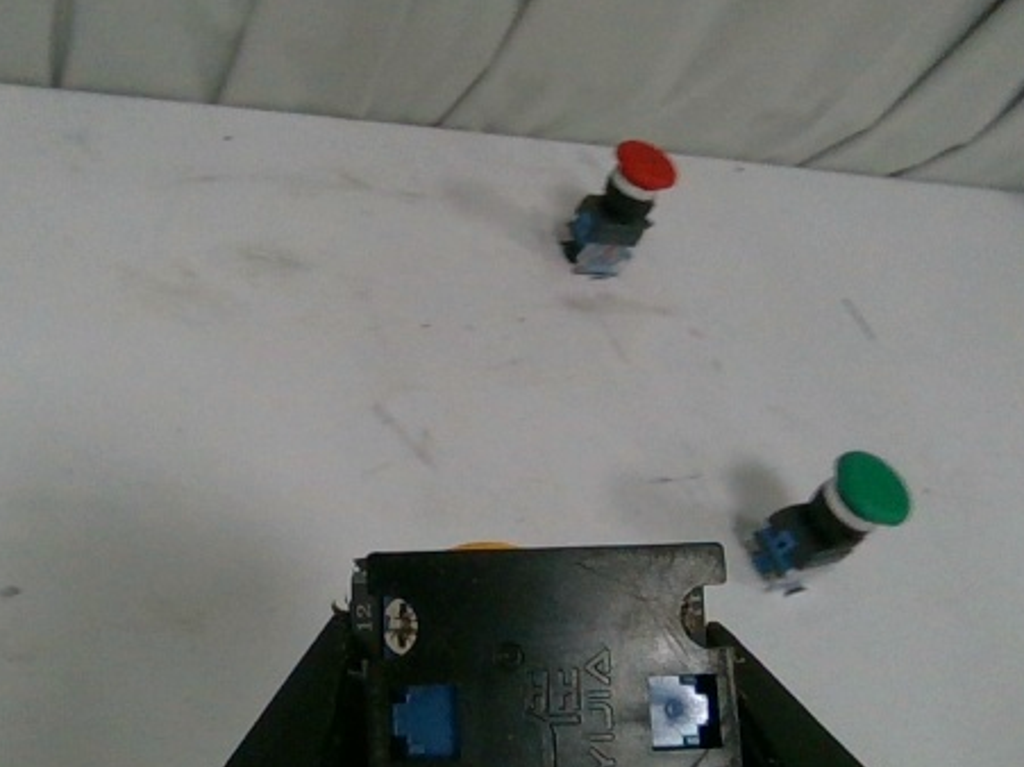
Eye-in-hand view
Suppose the cap at [873, 491] and the red-capped button at [645, 164] swapped positions. From the camera's view, which side of the red-capped button at [645, 164] would the cap at [873, 491] sit on, left or right?
A. left
B. right
A
Want the cap at [873, 491] farther from the image centre? Push it from which side, right or left?
A. right
B. left
B
If pixel rows were numbered from the bottom of the photo upward, which of the red-capped button at [645, 164] or the cap at [873, 491] would sit on a higher-numbered row?
A. the red-capped button
B. the cap
A
